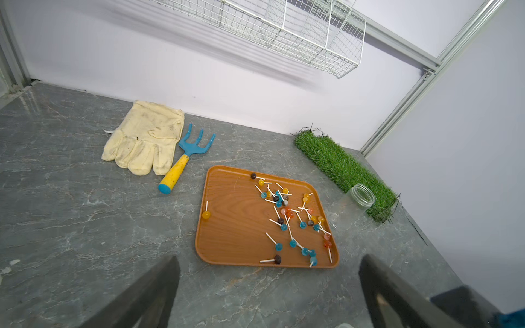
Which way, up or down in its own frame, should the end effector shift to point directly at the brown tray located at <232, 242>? It's down in the gripper's frame.
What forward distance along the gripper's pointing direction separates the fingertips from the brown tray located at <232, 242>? Around 7.3in forward.
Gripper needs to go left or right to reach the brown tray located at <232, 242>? Left.
